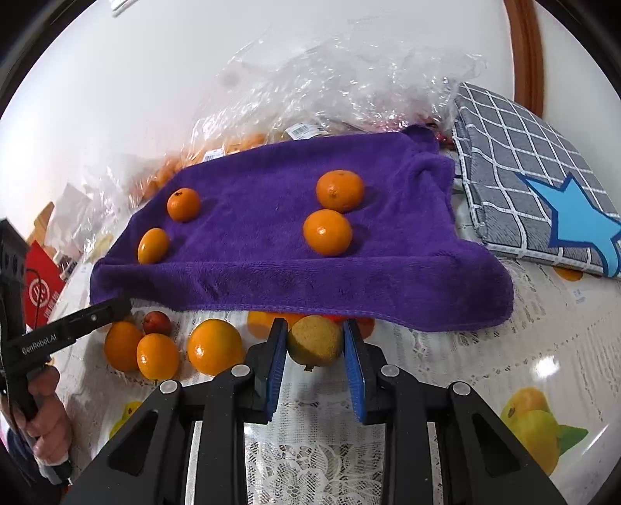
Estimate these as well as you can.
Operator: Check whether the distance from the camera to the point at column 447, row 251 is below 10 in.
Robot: Yep.
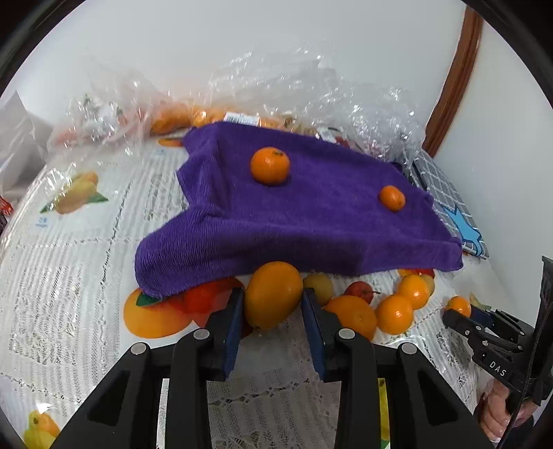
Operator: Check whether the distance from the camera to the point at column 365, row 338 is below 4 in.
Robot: Yep.
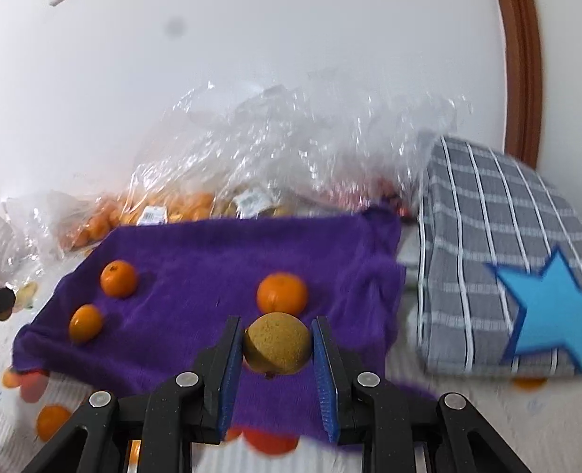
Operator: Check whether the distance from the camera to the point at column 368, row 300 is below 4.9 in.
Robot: Nope.
